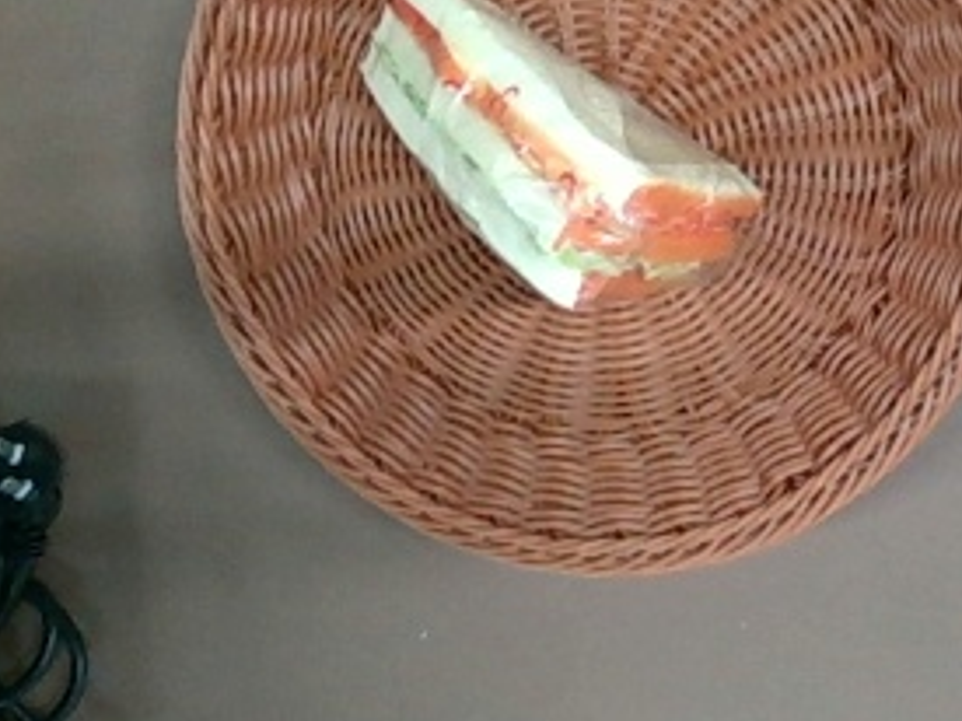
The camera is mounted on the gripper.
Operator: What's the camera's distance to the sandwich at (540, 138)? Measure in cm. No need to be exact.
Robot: Approximately 42 cm.
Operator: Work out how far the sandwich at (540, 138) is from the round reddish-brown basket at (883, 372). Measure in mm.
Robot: Around 156 mm, point to point.
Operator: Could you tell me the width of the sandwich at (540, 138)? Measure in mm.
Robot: Looks like 63 mm.
